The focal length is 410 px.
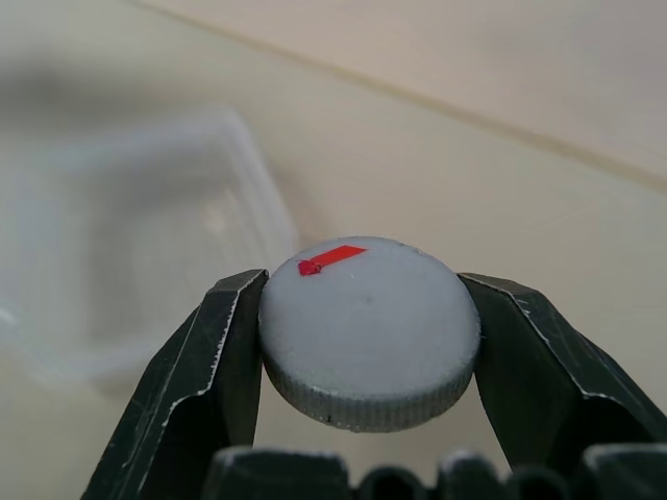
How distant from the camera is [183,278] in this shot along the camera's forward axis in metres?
0.198

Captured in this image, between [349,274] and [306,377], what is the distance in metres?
0.027

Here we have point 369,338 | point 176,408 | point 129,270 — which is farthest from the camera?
point 129,270

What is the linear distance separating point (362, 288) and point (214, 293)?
0.102ft

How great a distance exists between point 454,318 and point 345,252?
0.097 ft

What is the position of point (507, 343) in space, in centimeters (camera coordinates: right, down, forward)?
(3.3, 1.7, 7.5)

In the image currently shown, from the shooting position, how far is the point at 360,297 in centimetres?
8.8

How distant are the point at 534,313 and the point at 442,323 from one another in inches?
0.71

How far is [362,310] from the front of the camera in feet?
0.280

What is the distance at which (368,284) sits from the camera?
91mm

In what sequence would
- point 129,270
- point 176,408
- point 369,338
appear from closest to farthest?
point 176,408, point 369,338, point 129,270

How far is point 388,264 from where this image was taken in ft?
0.314

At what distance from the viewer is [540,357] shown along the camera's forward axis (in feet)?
0.213

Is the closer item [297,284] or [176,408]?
[176,408]

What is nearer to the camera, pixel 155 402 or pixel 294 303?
pixel 155 402

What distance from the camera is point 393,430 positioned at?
0.073m

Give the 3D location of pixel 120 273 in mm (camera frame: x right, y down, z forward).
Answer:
(-101, 12, 198)

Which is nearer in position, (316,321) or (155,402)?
(155,402)

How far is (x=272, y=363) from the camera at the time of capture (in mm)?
79

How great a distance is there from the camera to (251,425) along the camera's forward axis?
76mm

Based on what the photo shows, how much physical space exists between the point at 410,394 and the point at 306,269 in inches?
1.46

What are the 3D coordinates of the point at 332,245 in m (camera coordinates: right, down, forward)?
(0.001, -0.001, 0.102)
